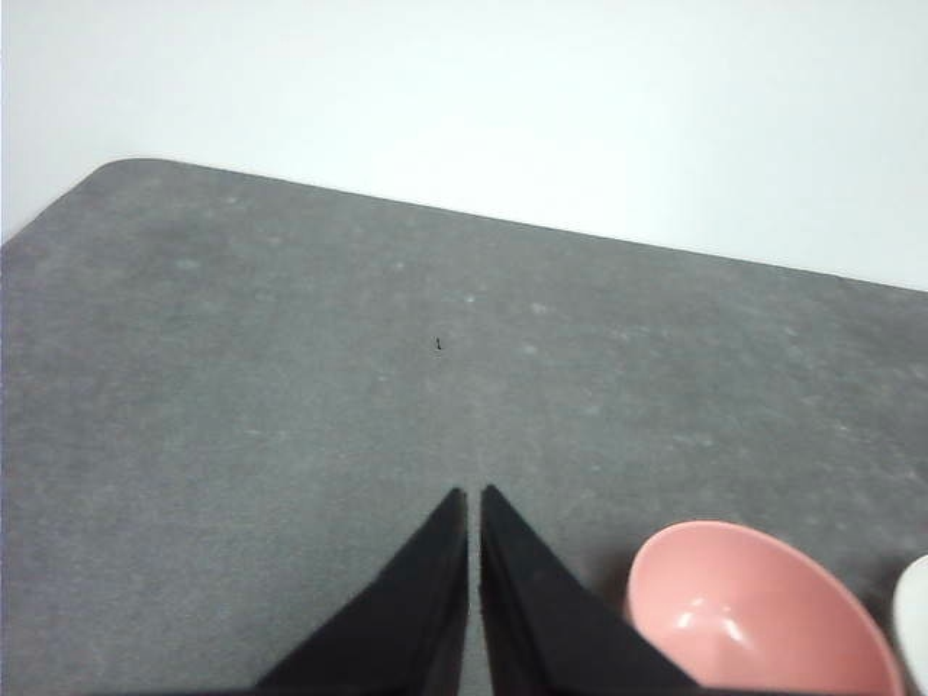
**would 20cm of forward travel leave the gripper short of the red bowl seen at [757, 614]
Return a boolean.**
False

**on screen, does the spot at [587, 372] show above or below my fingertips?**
Above.

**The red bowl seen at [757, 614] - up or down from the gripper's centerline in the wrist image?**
Down.

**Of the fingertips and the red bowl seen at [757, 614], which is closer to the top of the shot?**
The fingertips.

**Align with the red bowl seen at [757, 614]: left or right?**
Right.

